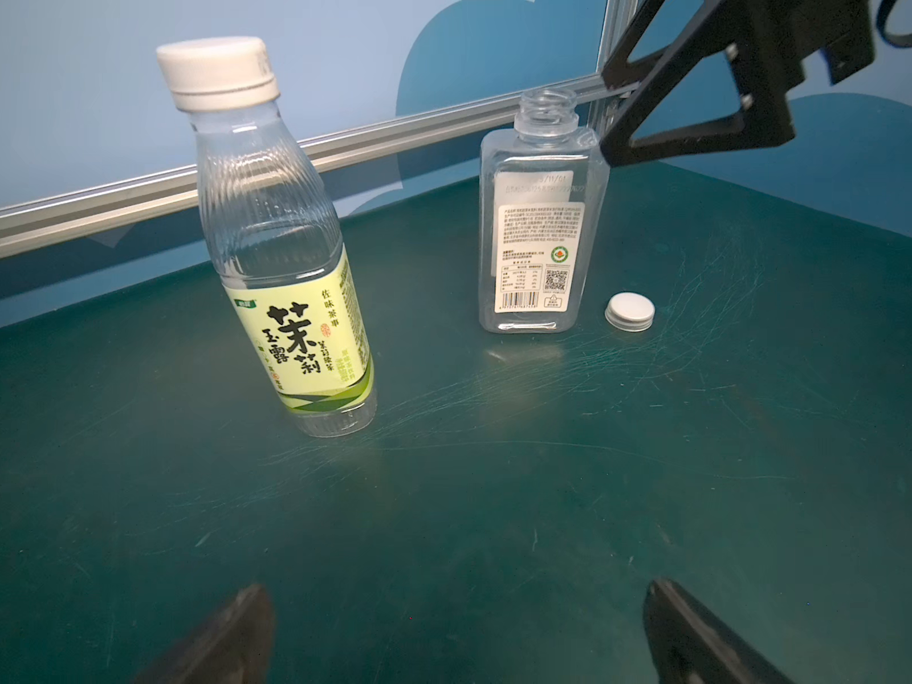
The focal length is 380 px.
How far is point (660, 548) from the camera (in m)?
0.210
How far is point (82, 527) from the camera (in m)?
0.224
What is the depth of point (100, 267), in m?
0.390
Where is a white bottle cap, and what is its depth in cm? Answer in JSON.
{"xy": [632, 309], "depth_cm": 32.6}
